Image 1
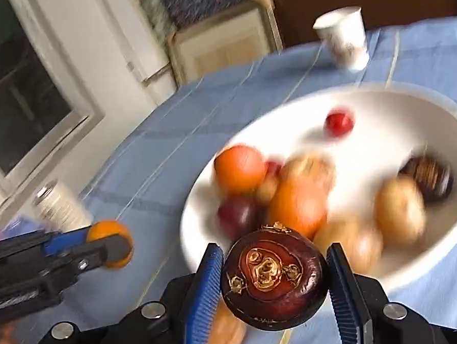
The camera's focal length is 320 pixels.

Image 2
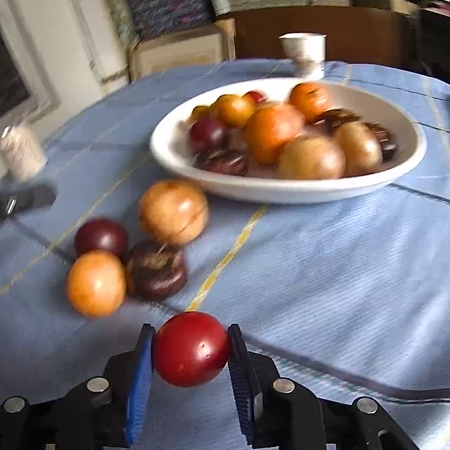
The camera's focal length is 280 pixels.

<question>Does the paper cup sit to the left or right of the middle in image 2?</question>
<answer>right</answer>
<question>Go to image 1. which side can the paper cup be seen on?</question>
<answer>right</answer>
